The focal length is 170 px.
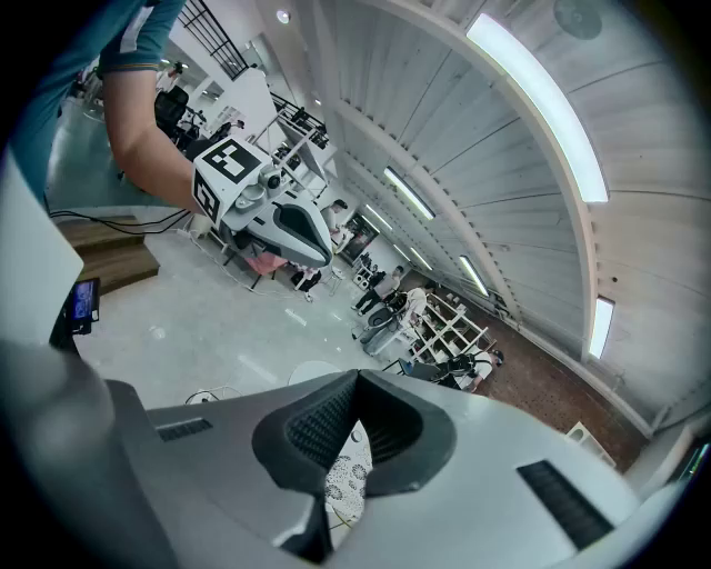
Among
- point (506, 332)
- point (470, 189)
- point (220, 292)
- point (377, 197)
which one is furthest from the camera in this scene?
point (377, 197)

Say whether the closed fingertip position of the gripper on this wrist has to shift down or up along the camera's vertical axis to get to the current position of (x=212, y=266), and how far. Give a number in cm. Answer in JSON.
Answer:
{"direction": "up", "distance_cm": 35.5}

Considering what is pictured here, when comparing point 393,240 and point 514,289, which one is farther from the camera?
point 393,240

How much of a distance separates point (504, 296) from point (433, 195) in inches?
126.04

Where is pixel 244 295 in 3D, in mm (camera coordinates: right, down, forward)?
(-1581, 108, 2129)

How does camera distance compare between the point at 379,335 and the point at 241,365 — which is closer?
the point at 241,365

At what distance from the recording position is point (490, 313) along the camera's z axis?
4.772 meters

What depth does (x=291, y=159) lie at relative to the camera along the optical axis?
102.21 inches

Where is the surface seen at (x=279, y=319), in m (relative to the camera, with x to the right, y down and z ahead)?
(-1.138, 0.468, 2.320)

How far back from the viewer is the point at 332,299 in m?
4.406

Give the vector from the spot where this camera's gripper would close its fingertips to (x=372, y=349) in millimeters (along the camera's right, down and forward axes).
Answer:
(321, 1254, 3337)

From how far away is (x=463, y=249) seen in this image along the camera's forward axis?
412.1 cm

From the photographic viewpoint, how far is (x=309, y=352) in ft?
7.444

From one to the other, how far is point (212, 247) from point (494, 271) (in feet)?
19.006

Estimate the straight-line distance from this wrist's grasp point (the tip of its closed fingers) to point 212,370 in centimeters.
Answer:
175.3

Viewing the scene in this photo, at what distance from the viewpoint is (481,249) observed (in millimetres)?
3285

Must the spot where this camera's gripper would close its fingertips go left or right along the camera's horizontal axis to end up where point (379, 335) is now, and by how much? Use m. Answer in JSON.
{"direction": "right", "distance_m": 0.456}

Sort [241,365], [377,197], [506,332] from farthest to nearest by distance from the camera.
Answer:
[377,197] > [506,332] > [241,365]

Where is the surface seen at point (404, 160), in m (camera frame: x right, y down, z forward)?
(0.909, -2.445, 2.770)

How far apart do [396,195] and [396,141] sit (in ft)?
7.116

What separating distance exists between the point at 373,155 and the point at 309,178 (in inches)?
74.87

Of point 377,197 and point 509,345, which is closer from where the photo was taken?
point 509,345

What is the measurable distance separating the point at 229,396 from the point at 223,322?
2.687ft

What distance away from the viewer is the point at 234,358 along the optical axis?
1384 millimetres

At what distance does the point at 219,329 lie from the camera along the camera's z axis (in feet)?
4.818

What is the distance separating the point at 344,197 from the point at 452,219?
4078mm

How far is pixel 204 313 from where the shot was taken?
1442 millimetres
